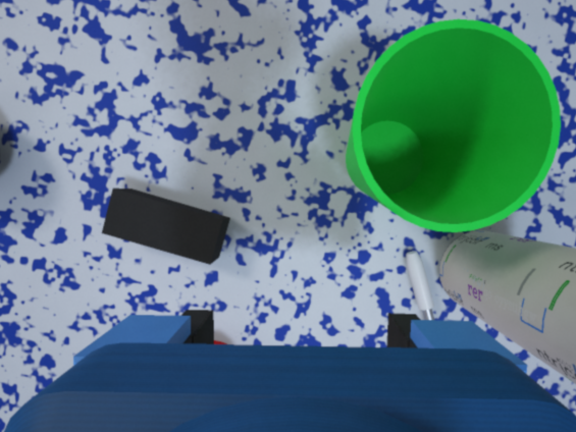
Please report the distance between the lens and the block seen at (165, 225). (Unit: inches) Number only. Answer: 8.2
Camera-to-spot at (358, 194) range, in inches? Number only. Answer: 8.9
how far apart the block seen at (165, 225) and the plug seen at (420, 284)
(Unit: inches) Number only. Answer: 6.5
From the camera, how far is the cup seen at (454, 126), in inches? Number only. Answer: 7.1
